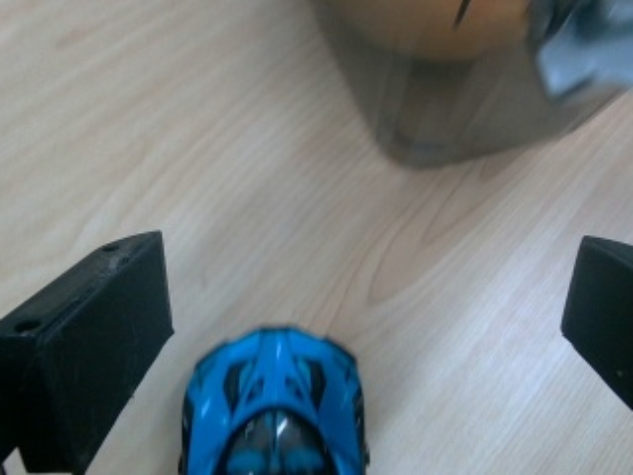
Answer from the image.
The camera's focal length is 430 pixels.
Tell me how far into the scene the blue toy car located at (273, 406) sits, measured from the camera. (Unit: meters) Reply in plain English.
It's about 0.149m away.

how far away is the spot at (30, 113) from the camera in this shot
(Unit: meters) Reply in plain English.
Looks like 0.228m.

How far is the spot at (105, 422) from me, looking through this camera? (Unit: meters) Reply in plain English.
Roughly 0.072m.

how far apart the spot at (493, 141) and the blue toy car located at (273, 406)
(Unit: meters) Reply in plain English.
Approximately 0.160m.

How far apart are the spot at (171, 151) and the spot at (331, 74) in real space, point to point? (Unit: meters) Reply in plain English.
Straight line: 0.098m.

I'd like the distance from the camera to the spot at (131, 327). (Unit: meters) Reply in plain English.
0.080m or so.

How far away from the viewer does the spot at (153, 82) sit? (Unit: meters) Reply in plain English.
Close to 0.237m.

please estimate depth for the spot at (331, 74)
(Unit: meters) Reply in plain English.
Its depth is about 0.241m.

